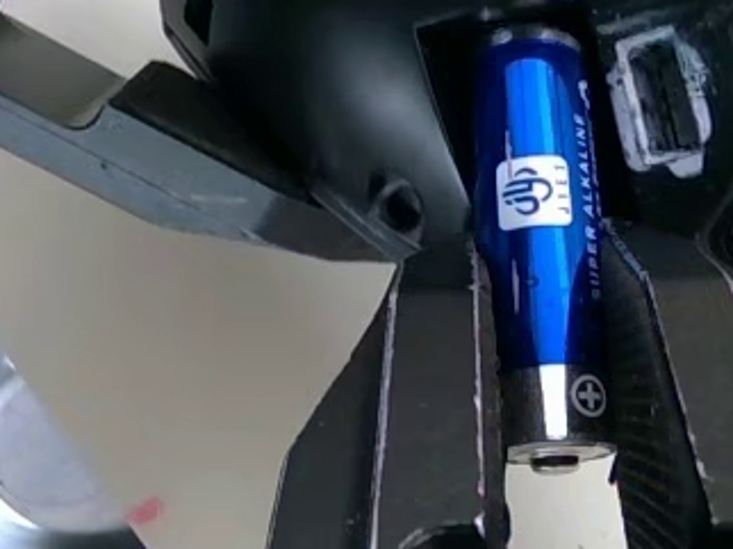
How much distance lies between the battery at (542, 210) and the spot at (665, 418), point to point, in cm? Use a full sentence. The real-world distance between the battery at (542, 210) and the spot at (665, 418) is approximately 3.4 centimetres.
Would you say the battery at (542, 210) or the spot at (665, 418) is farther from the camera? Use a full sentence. As for the battery at (542, 210) and the spot at (665, 418), the farther away is the battery at (542, 210).
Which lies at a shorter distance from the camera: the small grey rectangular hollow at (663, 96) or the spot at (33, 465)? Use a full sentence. Of the two, the small grey rectangular hollow at (663, 96) and the spot at (33, 465), the one nearest the camera is the small grey rectangular hollow at (663, 96).
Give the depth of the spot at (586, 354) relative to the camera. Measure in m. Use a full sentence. Seen from the camera, the spot at (586, 354) lies at a depth of 0.088 metres.
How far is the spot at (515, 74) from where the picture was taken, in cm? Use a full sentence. From where the picture was taken, the spot at (515, 74) is about 10.0 centimetres away.
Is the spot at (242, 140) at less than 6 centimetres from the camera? No.
